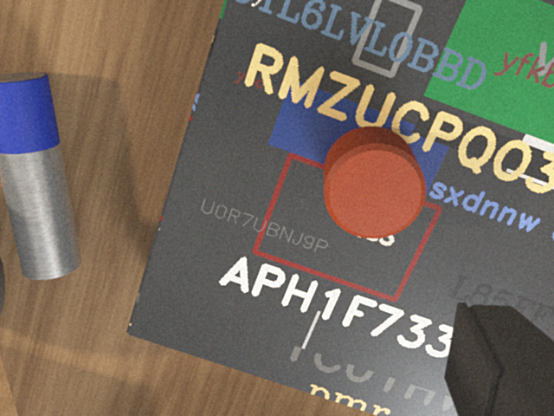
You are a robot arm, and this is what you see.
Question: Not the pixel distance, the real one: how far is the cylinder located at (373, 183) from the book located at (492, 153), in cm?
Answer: Around 4.1 centimeters

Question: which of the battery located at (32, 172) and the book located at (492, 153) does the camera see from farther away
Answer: The battery

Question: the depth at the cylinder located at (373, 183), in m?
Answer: Around 0.152 meters

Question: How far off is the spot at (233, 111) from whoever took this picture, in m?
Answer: Around 0.169 meters

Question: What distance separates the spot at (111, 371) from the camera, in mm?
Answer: Around 251 millimeters

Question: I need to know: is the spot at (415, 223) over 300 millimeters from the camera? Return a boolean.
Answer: False

